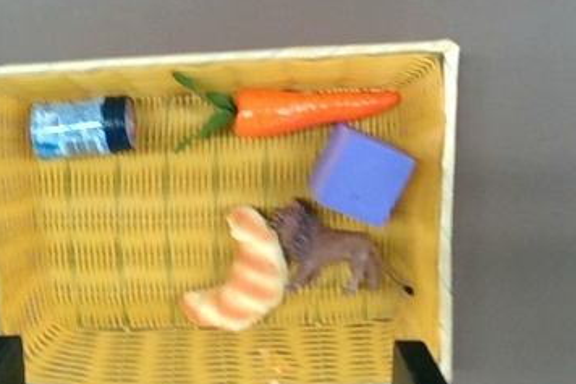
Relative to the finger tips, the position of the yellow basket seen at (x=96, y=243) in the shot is higher.
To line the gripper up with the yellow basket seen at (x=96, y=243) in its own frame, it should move 13 cm to the left and 9 cm down.
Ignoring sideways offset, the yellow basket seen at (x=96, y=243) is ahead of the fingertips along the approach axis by 40 cm.
